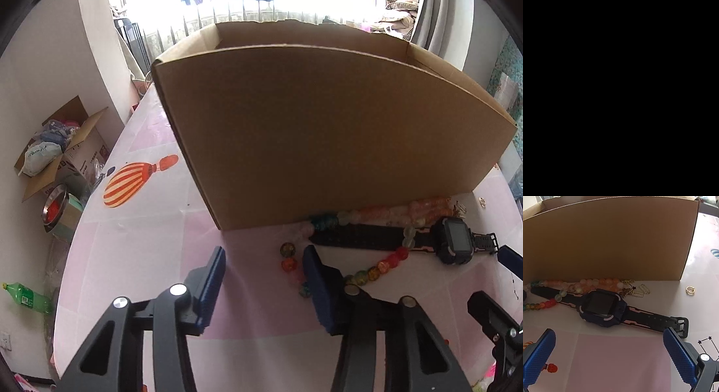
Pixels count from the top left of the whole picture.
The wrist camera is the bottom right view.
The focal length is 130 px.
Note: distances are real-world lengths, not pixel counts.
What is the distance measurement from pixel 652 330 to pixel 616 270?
0.279 feet

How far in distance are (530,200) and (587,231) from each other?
1208 millimetres

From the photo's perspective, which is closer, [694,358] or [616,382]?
[694,358]

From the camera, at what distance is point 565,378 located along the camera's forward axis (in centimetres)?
10.3

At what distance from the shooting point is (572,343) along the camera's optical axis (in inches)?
5.00

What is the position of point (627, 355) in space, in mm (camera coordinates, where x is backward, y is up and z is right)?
(-117, -59, 7)

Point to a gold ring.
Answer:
[689,290]

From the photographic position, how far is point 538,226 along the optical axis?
112 mm

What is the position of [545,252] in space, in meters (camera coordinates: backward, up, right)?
(-0.143, 0.052, -0.095)

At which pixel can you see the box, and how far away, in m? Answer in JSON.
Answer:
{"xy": [596, 242], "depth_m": 0.134}

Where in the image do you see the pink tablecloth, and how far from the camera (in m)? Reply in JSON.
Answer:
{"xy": [618, 378], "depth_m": 0.103}

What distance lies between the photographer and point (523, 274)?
173 mm

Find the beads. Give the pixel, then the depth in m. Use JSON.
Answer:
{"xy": [541, 305], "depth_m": 0.157}

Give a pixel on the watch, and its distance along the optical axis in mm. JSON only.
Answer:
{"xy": [600, 307], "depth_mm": 140}

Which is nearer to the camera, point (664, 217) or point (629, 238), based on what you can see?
point (664, 217)

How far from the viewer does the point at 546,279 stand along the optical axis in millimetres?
186

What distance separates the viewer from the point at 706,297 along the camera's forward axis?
150 mm

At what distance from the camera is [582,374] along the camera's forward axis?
0.106 meters

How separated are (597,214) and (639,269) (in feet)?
0.273

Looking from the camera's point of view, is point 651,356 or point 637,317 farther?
point 637,317

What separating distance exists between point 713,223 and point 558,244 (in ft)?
1.524

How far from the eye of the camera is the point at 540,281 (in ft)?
0.609
